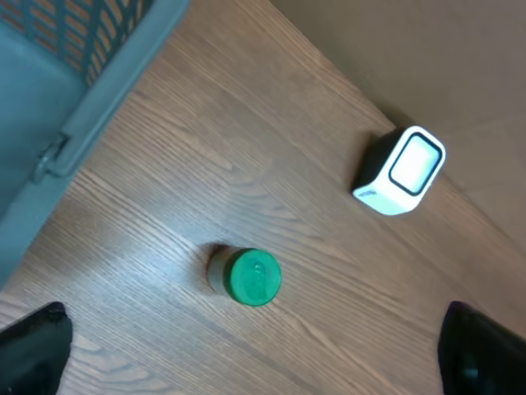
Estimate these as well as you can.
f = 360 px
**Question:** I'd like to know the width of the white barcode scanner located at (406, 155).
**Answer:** 10.5 centimetres.

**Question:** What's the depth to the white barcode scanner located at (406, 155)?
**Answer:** 52.9 centimetres.

